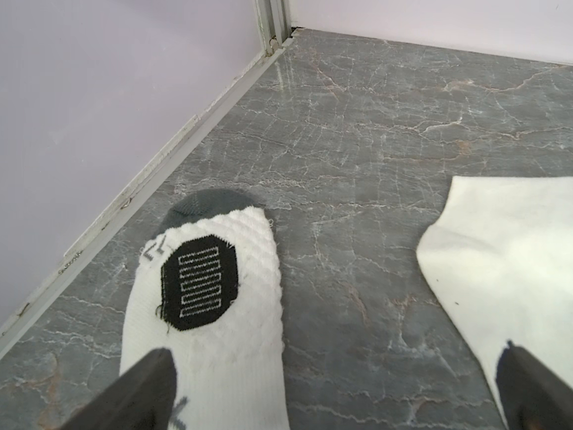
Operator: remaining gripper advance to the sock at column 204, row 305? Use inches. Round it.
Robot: 3 inches in the pointing direction.
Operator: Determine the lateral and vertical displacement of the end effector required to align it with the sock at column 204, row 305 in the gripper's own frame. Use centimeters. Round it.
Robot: It's 7 centimeters left and 6 centimeters down.
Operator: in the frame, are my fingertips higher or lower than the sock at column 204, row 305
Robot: The fingertips are lower in the frame.
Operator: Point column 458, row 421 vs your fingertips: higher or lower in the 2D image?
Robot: Point column 458, row 421 is lower in the 2D image.
